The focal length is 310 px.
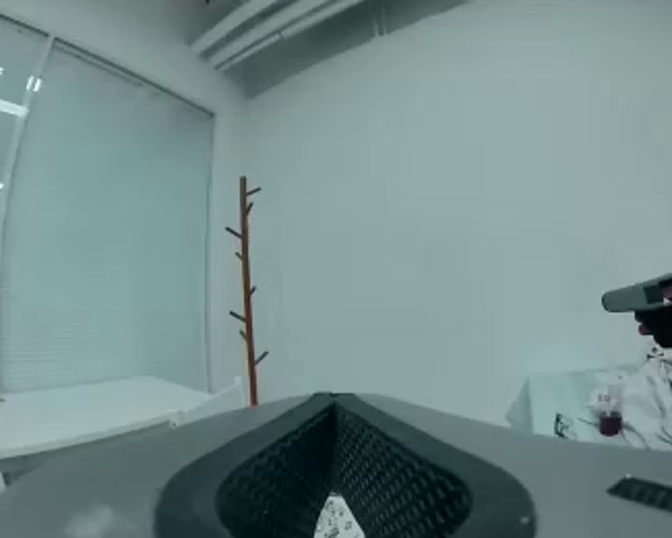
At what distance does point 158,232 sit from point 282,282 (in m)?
0.75

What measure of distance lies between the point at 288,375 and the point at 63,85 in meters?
1.92

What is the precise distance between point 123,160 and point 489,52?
76.43 inches

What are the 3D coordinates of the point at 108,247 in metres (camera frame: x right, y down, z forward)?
(-1.069, -0.087, 1.264)

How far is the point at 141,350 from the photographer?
138.1 cm

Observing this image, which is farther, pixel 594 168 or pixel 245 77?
pixel 245 77

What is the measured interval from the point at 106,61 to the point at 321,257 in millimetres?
1583

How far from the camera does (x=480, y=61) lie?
130.0 centimetres

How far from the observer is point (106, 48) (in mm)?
1171

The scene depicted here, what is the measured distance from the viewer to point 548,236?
1.16 metres

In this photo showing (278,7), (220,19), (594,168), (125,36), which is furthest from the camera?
(220,19)

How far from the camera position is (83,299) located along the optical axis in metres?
1.15

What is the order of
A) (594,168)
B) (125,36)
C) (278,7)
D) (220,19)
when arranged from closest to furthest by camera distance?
(594,168), (125,36), (278,7), (220,19)

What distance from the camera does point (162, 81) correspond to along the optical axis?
147.9 cm

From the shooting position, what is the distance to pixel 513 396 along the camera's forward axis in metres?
1.19

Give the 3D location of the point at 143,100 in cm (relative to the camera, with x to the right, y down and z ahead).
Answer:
(-106.4, -92.0, 140.3)

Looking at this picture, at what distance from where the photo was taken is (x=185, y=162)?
166.4 centimetres

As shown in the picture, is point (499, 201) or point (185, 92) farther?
point (185, 92)

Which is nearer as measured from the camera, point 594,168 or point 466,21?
point 594,168

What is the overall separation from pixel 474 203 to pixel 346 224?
0.66 metres

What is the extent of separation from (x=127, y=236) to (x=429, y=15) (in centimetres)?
205.2

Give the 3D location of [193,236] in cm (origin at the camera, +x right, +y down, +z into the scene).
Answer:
(-83.2, -18.0, 170.8)

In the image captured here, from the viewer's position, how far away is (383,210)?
154.0 centimetres
